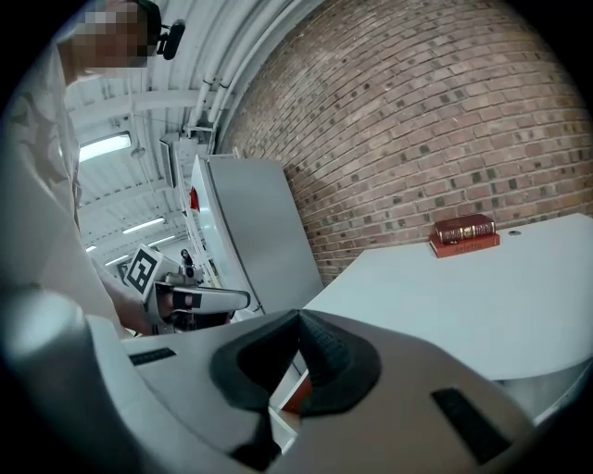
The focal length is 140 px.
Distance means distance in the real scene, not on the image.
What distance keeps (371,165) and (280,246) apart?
0.67 meters

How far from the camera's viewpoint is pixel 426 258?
41.4cm

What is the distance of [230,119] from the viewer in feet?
4.42

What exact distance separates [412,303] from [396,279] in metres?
0.14

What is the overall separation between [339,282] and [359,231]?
1.248ft

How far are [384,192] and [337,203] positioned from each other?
278 millimetres

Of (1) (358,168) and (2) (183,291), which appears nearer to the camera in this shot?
(2) (183,291)

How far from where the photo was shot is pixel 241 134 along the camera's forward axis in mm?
1271

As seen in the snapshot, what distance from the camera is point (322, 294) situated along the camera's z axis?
49.1 centimetres

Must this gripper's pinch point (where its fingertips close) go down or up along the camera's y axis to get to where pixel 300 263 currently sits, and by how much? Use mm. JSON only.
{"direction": "down", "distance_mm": 102}

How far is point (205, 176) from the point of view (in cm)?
58.2

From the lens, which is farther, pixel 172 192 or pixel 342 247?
pixel 172 192

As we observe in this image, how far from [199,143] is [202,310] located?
239.6 cm

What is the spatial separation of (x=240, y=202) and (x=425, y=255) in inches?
35.27

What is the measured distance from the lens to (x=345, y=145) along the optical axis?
66.3 centimetres

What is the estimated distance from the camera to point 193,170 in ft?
2.14

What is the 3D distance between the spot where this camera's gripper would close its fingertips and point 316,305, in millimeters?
379

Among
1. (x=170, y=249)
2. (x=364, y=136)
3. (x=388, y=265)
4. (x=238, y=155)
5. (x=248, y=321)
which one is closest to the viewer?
(x=248, y=321)

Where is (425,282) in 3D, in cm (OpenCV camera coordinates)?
(36.4, 12.3, 31.1)

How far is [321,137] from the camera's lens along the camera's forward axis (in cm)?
73.1

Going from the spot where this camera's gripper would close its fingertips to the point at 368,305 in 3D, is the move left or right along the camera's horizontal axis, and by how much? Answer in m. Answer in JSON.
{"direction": "right", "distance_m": 0.201}

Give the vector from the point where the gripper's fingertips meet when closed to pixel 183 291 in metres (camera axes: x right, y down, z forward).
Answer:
(-0.144, 0.014, 0.041)

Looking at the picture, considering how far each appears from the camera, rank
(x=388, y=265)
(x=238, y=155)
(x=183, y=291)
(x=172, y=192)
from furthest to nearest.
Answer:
(x=172, y=192) > (x=238, y=155) > (x=388, y=265) > (x=183, y=291)

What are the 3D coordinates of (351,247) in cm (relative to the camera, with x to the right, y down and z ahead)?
(33.1, 4.7, 84.8)

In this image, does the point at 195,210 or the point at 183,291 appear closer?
the point at 183,291

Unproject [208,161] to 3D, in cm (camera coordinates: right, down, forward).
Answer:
(-47.3, -41.5, 60.6)

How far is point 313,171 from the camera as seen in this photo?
2.814 feet
